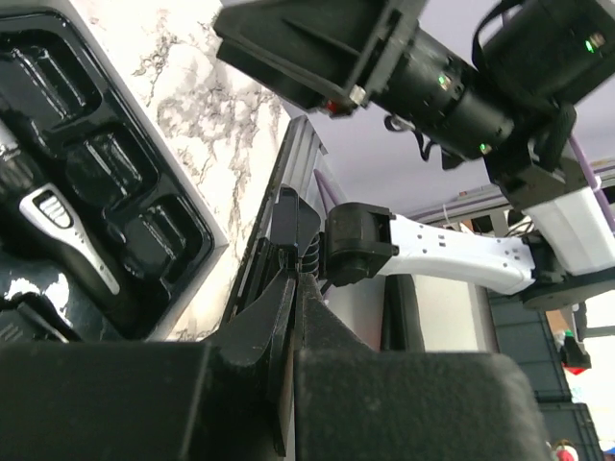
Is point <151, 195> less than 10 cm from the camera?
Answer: no
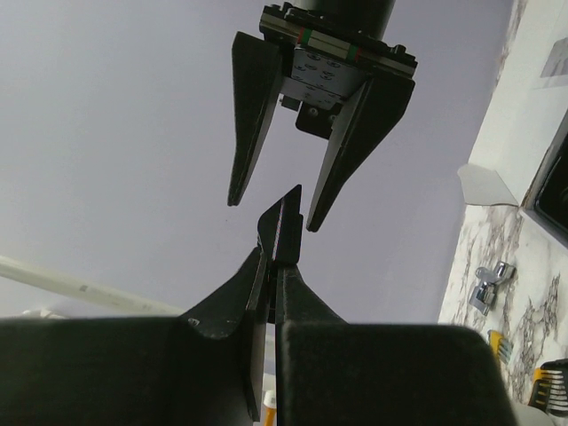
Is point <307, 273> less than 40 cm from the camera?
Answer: no
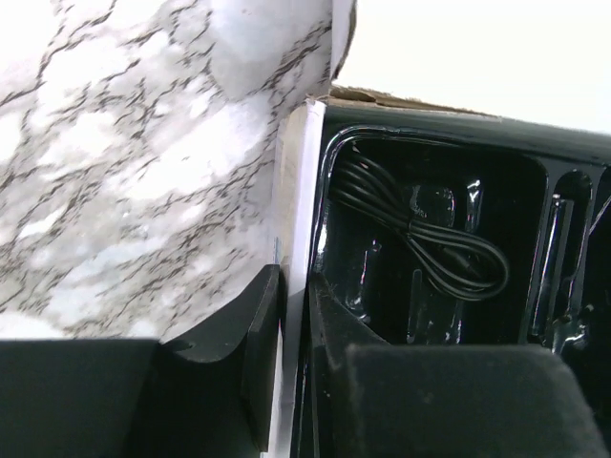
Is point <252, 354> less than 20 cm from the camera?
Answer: yes
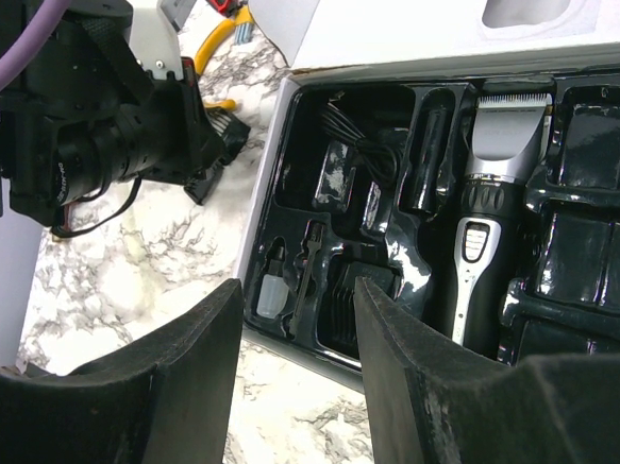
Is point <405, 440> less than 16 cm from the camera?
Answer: yes
